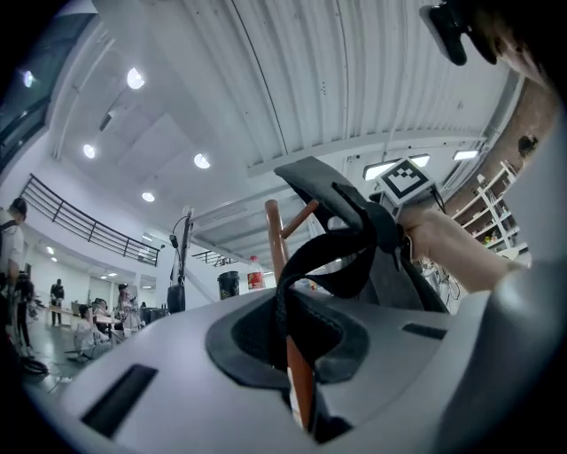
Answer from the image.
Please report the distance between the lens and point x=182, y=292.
The camera is separated from point x=182, y=292 by 14.8 inches.
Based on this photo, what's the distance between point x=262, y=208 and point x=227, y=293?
In the real scene, point x=262, y=208 and point x=227, y=293 are separated by 13.6 inches, point to point.
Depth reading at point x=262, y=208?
Relative to the camera, point x=262, y=208 sits at a depth of 20.9 inches.
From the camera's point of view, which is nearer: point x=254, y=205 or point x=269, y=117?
For point x=254, y=205 versus point x=269, y=117, closer to the camera is point x=254, y=205.
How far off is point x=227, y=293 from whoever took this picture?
The depth of point x=227, y=293 is 16.9 inches.
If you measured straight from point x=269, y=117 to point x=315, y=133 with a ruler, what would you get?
As the crow flies, point x=269, y=117 to point x=315, y=133 is 20.2 inches.
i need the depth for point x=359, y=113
The distance from the camera to point x=359, y=113 is 40.5 inches.
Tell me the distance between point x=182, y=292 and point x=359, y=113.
The actual distance between point x=182, y=292 and point x=359, y=113 is close to 75.9 inches.
